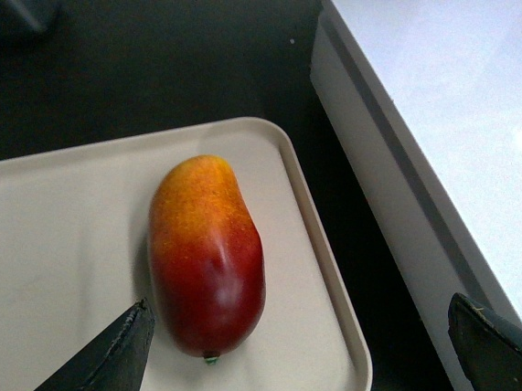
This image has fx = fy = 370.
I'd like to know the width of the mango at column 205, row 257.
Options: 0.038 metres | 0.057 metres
0.057 metres
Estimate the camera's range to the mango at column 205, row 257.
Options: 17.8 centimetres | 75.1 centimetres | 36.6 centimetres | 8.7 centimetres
17.8 centimetres
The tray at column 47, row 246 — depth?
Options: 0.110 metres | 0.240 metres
0.240 metres
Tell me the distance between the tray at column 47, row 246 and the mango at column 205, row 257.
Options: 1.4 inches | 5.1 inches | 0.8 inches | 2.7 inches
5.1 inches
